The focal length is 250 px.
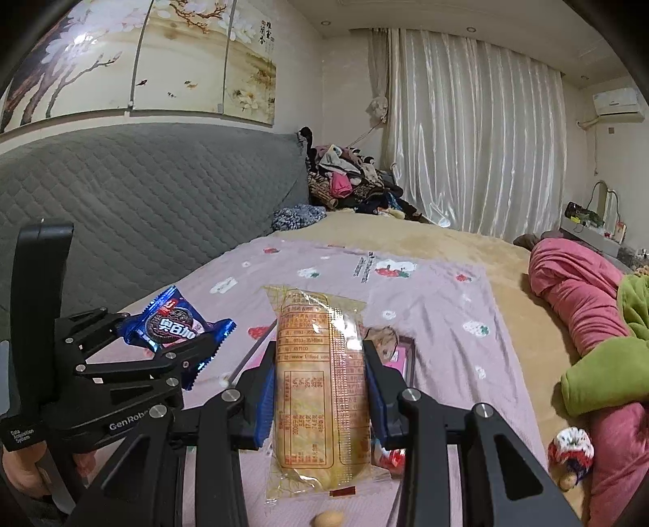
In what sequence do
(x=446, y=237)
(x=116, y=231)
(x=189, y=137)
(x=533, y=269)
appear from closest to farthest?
(x=116, y=231) → (x=533, y=269) → (x=189, y=137) → (x=446, y=237)

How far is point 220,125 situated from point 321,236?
0.84 meters

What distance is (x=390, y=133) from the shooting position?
220.5 centimetres

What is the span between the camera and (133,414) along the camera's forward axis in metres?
0.08

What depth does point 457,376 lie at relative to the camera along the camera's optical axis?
1.369 ft

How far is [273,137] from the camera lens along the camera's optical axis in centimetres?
147.9

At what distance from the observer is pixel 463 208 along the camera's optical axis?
221.2 centimetres

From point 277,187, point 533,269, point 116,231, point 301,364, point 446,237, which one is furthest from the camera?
point 277,187

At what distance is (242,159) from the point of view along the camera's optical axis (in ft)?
3.63

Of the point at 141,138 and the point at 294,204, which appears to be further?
the point at 294,204

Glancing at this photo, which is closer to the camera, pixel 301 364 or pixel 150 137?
pixel 301 364

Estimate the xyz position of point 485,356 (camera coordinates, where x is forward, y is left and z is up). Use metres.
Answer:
(0.452, -0.363, -0.164)

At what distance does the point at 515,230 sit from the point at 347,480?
3.05m

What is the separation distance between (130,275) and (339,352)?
809mm

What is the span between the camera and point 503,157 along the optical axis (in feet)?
6.09

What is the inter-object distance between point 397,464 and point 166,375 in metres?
0.29

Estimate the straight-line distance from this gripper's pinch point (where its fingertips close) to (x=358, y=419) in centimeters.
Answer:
4.9

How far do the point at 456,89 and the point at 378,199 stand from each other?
162.7 centimetres

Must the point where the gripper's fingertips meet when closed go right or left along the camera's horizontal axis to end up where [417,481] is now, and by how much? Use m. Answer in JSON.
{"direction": "right", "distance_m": 0.020}

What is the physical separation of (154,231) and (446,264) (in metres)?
1.08

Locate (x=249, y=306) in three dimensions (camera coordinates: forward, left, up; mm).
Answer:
(637, 193, -60)

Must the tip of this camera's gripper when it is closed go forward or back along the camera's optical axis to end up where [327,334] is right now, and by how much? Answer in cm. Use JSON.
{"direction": "back", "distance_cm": 2.7}

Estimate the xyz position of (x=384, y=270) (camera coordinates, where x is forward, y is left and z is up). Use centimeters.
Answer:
(84.5, -21.5, 4.4)

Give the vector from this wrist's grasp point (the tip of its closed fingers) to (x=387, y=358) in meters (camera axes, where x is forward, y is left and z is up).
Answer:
(0.299, -0.116, -0.101)

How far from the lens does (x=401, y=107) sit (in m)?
2.02

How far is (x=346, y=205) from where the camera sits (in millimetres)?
1875

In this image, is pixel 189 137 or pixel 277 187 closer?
pixel 189 137
